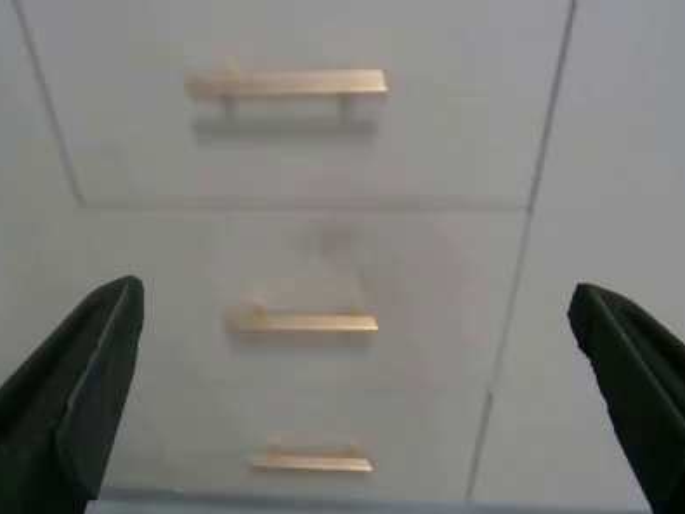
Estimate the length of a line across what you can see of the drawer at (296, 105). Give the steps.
Real span ≈ 35.1 cm
Endpoints: (54, 105), (545, 105)
Span in pixels = 545 - 54 = 491 px
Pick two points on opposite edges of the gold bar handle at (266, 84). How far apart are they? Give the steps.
Real span ≈ 13.8 cm
Endpoints: (186, 87), (383, 80)
Span in pixels = √((383 - 186)² + (87 - 80)²) = 197 px
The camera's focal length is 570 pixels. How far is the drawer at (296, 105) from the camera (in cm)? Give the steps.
Distance from the camera = focal length · real span / span in pixels = 570 · 35.1 / 491 = 40.7 cm
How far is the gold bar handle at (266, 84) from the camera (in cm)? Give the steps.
Distance from the camera = focal length · real span / span in pixels = 570 · 13.8 / 197 = 39.9 cm
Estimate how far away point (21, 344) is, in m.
0.578
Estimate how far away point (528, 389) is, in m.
0.573
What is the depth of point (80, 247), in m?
0.494
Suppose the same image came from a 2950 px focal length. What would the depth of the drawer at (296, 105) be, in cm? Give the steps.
Distance from the camera = focal length · real span / span in pixels = 2950 · 35.1 / 491 = 210.9 cm
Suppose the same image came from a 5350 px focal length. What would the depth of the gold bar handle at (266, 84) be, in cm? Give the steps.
Distance from the camera = focal length · real span / span in pixels = 5350 · 13.8 / 197 = 374.8 cm
